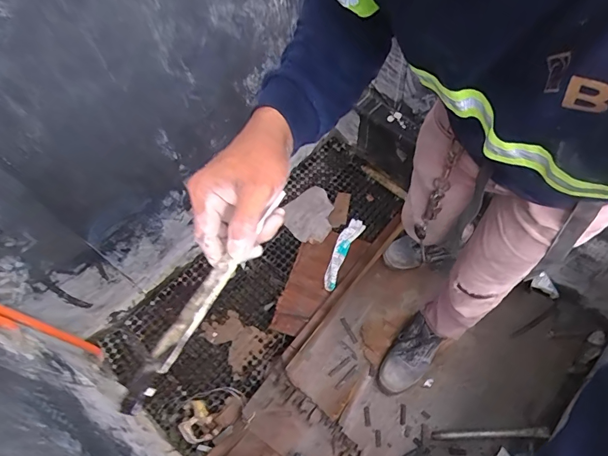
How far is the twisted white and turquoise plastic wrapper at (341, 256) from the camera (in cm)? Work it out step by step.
Endpoints: (360, 220), (324, 289)
Physical size ≈ 26.4 cm
Size in pixels = √((360 - 324)² + (289 - 220)²) = 78 px
Focal length ≈ 410 px
Distance = focal length × physical size / size in pixels = 410 × 26.4 / 78 = 138.8 cm
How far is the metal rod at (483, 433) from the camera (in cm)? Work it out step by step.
Endpoints: (431, 434), (550, 433)
Physical size ≈ 32.9 cm
Size in pixels = √((550 - 431)² + (434 - 433)²) = 119 px
Distance = focal length × physical size / size in pixels = 410 × 32.9 / 119 = 113.4 cm
